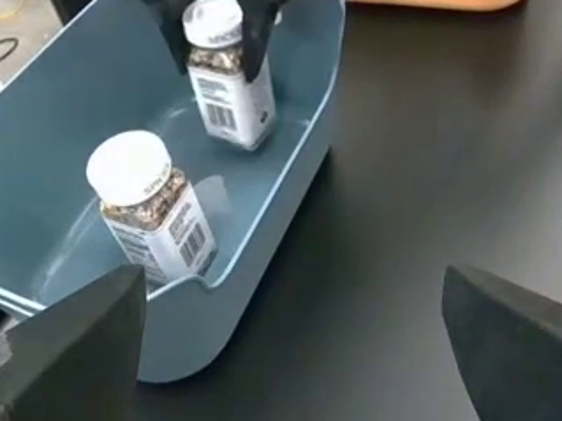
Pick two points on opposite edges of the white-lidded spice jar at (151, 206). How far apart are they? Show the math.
True size ≈ 5.3 cm
Opposite edges: (109, 228), (191, 187)
Size in pixels = √((191 − 109)² + (228 − 187)²) = 92 px
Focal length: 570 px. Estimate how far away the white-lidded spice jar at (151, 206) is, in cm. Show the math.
Depth = focal length × true size / size in pixels = 570 × 5.3 / 92 = 32.8 cm
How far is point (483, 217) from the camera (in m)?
0.375
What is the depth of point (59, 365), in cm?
6.8
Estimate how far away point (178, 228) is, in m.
0.337
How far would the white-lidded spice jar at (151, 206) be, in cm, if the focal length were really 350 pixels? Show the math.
Depth = focal length × true size / size in pixels = 350 × 5.3 / 92 = 20.2 cm
